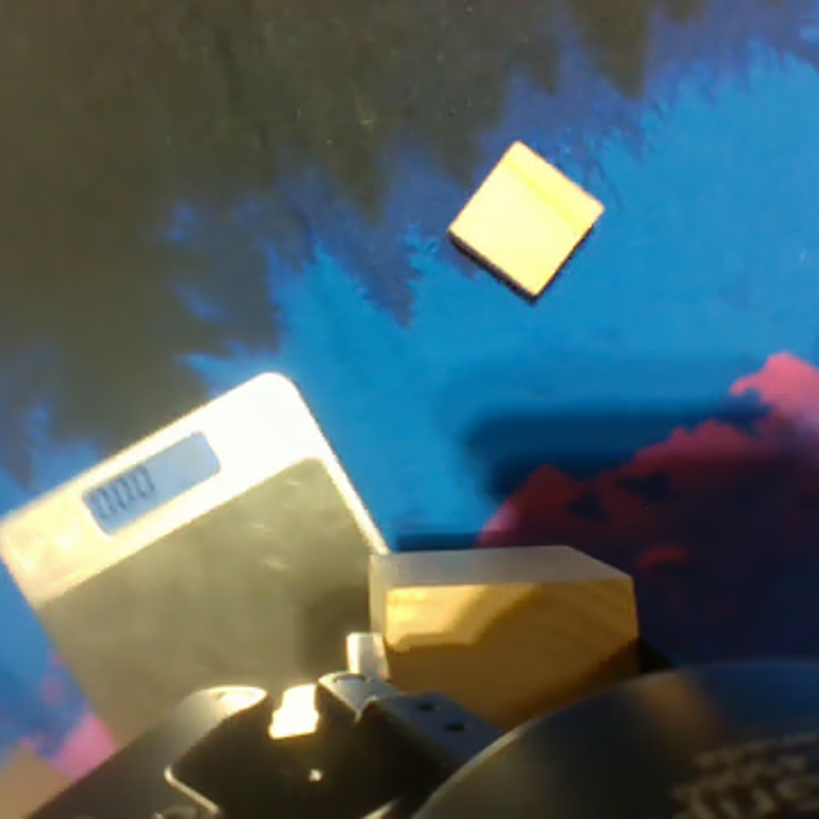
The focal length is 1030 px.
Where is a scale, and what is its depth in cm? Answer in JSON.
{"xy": [203, 581], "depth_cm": 31.1}
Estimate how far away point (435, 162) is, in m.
0.31
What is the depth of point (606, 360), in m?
0.31
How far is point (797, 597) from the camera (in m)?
0.32
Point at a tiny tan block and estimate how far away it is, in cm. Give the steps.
Pixel: (526, 219)
Edges: (488, 269), (562, 173)
Apparent size = √((562 - 488)² + (269 - 173)²) = 121 px
Actual size ≈ 3.2 cm
Distance from the camera = focal length × actual size / apparent size = 1030 × 3.2 / 121 = 27.2 cm
